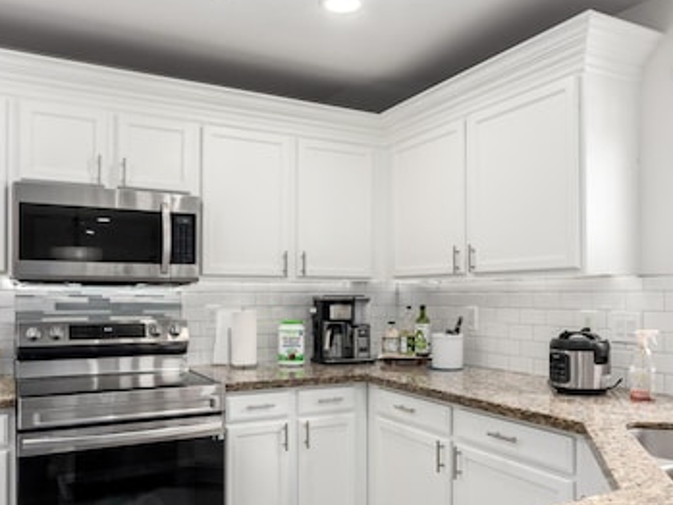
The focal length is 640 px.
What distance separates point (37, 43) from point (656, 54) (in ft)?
8.81

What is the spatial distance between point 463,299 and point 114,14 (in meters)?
2.21

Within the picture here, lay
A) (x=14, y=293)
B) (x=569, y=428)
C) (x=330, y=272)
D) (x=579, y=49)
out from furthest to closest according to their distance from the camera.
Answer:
(x=330, y=272) > (x=14, y=293) > (x=579, y=49) > (x=569, y=428)

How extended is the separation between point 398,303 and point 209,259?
1.31 meters

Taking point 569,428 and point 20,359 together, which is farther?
point 20,359

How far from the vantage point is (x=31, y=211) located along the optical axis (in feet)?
8.47

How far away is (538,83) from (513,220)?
56 centimetres

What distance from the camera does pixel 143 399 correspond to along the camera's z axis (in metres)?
2.46

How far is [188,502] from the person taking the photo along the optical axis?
8.29 ft

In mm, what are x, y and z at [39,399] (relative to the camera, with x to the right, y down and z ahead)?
(-1083, 539, 2282)

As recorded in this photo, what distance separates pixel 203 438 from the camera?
256cm

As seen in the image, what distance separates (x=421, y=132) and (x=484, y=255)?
0.79m

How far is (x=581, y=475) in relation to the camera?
1982 mm

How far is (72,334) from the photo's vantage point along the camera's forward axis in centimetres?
282

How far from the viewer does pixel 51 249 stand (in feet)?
8.57

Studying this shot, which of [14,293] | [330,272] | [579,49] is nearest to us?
[579,49]

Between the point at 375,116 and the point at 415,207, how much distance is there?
588 millimetres

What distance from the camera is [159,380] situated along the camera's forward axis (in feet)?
9.06

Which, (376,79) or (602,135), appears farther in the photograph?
(376,79)

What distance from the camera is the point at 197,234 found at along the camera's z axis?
292cm

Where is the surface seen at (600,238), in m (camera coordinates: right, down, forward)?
(1.00, -0.05, 2.47)

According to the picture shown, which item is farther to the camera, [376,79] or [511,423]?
[376,79]

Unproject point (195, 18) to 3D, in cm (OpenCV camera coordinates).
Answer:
(-60, -100, 276)
